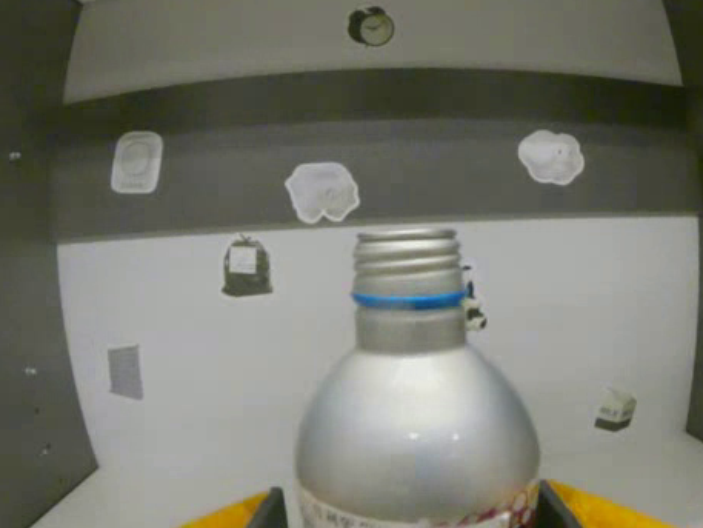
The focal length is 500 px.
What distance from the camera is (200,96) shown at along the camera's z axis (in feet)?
1.01

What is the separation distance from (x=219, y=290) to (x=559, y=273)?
23.1 cm

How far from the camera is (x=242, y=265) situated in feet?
1.04

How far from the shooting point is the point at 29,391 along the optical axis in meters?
0.27

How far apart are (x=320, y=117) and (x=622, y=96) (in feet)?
0.72

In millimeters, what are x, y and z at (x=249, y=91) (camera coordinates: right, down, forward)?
(-70, -130, 307)

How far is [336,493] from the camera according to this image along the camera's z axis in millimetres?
100

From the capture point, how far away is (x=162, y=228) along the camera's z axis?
31.5 cm

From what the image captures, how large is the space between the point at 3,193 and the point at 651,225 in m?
0.45

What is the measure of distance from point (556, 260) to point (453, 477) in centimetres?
25.8

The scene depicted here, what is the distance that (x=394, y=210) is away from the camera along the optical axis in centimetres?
31.3

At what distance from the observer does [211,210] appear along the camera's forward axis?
0.31 meters

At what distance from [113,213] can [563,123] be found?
0.32 metres

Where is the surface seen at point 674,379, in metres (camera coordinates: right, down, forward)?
(0.255, 0.105, 0.321)

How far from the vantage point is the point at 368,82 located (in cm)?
30.6

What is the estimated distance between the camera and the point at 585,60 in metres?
0.30

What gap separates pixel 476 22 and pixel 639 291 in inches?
9.96

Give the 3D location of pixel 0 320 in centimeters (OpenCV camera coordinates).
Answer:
(-22.1, 3.7, 24.8)
